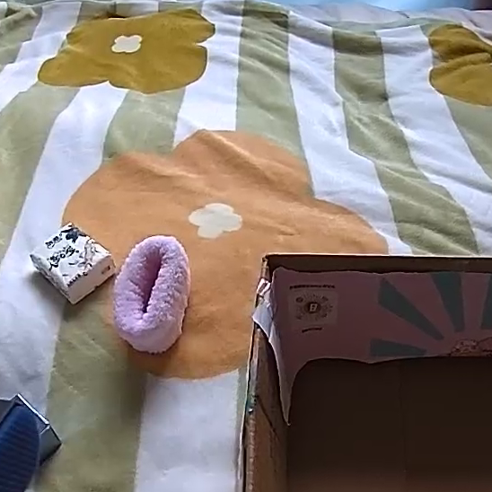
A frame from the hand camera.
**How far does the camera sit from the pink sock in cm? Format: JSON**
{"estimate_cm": 38.0}

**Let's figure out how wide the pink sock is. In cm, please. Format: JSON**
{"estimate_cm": 5.1}

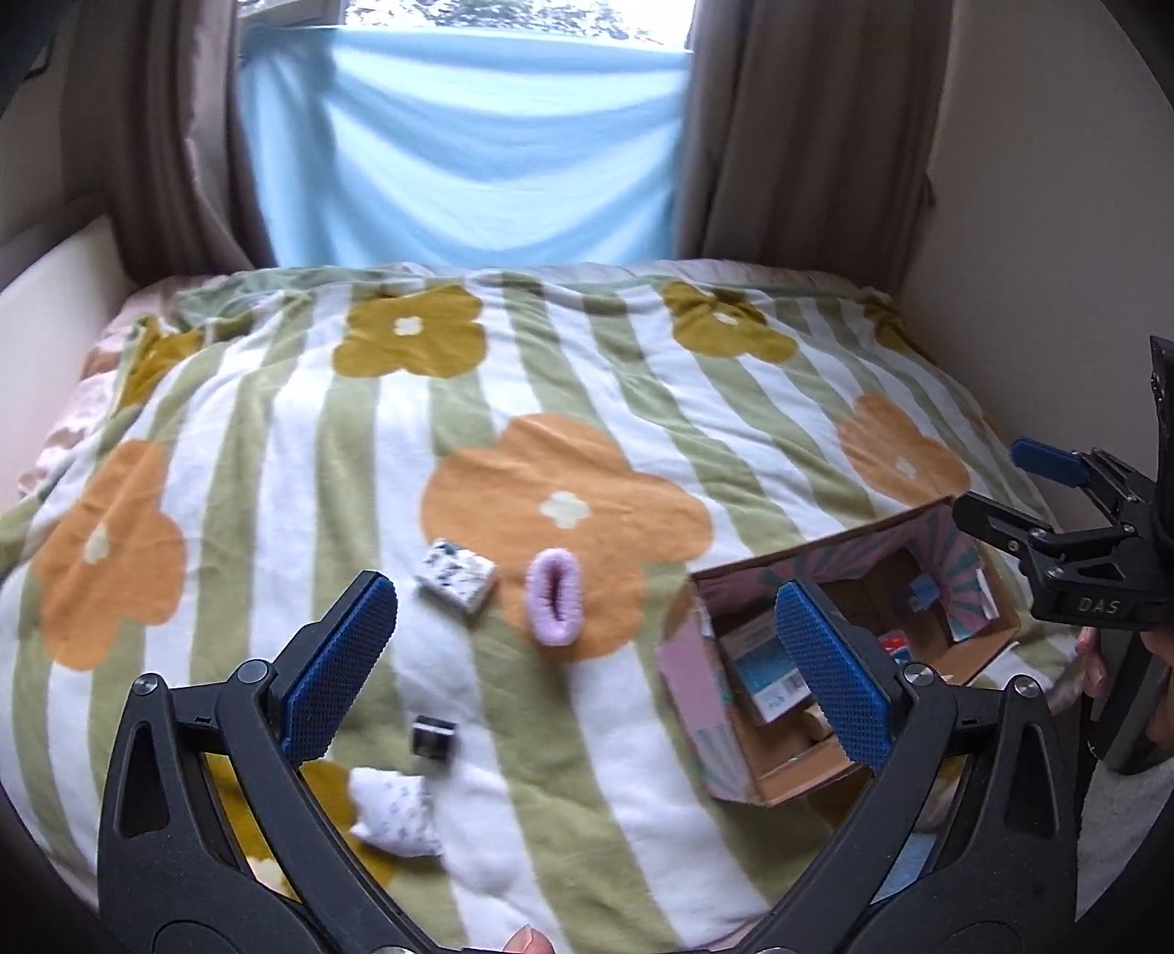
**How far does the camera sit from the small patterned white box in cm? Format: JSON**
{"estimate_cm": 36.5}

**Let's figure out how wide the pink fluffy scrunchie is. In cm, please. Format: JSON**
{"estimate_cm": 4.4}

